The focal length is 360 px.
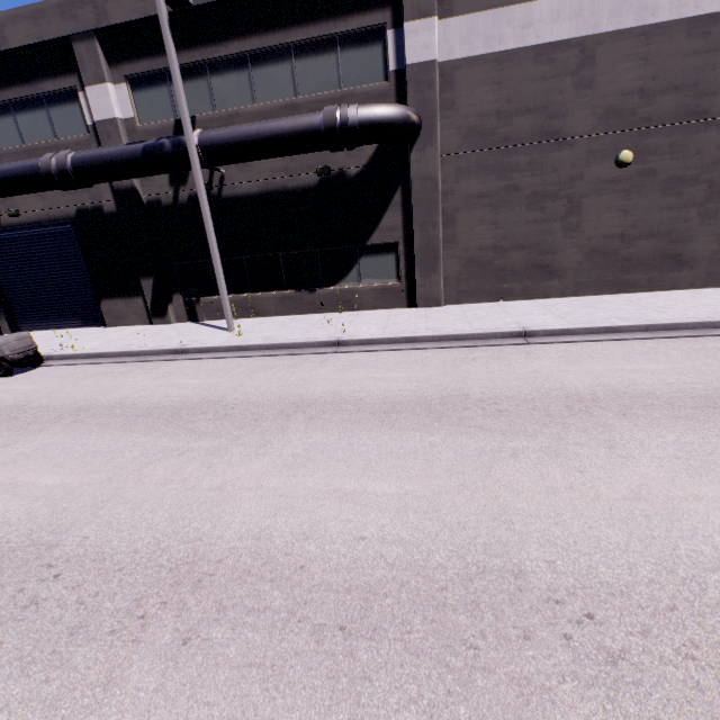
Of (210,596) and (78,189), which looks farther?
(78,189)

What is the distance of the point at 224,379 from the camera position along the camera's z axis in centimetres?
881

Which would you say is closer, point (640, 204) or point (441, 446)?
point (441, 446)

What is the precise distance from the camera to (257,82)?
12.0m

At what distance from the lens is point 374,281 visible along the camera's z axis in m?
13.6

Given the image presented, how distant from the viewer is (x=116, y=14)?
11555 millimetres

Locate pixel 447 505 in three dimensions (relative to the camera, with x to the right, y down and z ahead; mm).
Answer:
(994, 1661, 4105)

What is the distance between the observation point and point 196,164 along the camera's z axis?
432 inches

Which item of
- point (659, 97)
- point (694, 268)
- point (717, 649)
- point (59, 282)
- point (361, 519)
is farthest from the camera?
point (59, 282)

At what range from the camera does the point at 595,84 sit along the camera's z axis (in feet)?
34.7

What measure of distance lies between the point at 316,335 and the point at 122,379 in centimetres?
535

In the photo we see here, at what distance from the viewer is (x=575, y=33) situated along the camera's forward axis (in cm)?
1026

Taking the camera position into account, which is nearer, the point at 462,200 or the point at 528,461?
the point at 528,461

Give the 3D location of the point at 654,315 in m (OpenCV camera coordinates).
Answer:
(7.79, -1.18, 9.53)

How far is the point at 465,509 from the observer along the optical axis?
4.03 metres

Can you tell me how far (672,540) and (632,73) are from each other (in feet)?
43.0

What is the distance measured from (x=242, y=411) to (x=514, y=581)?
17.7 feet

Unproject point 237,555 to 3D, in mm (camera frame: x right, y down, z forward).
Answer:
(-1264, 2022, 3729)

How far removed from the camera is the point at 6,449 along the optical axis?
6.45 m

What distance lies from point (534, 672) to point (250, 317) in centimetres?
1400

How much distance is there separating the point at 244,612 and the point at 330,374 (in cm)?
567

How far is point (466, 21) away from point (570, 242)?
7.31m

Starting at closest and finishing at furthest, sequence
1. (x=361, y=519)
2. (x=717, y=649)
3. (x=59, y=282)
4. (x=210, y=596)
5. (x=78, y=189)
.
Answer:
(x=717, y=649)
(x=210, y=596)
(x=361, y=519)
(x=78, y=189)
(x=59, y=282)
